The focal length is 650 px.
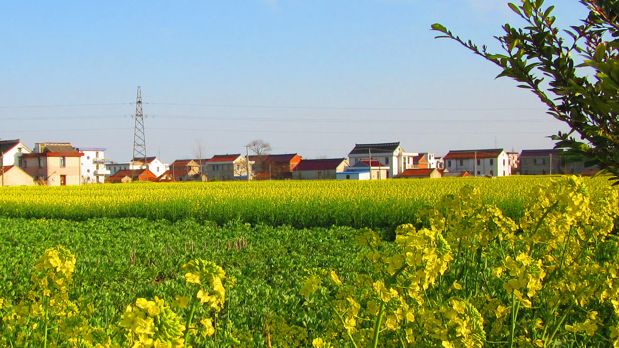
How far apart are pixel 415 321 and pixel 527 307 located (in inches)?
32.6

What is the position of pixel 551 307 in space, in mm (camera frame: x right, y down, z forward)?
(1100, 625, 3216)

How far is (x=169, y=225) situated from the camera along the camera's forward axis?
1812cm

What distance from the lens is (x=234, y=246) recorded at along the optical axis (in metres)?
12.8

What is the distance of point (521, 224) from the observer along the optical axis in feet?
15.6

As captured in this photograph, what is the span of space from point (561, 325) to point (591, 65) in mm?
1289

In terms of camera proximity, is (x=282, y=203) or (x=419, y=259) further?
(x=282, y=203)

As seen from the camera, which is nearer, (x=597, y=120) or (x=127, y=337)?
(x=127, y=337)

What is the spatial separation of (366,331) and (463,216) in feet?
5.55

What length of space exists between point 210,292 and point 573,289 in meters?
1.68

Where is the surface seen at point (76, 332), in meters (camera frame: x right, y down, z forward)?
(-0.86, 0.59, 2.30)

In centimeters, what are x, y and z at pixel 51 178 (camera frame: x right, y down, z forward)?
(-2936, 49, 7053)

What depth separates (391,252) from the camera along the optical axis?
285 centimetres

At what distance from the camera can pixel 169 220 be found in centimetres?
2105

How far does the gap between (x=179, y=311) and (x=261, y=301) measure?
12.6 feet

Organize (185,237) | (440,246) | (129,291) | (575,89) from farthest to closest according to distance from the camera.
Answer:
(185,237)
(129,291)
(440,246)
(575,89)

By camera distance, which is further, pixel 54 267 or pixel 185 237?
pixel 185 237

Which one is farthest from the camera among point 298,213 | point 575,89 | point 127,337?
point 298,213

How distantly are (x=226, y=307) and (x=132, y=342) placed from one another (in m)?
4.66

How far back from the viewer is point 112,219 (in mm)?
20242

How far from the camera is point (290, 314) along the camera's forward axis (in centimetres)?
595

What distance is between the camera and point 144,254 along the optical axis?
11363 millimetres

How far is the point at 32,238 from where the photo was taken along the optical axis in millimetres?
13906
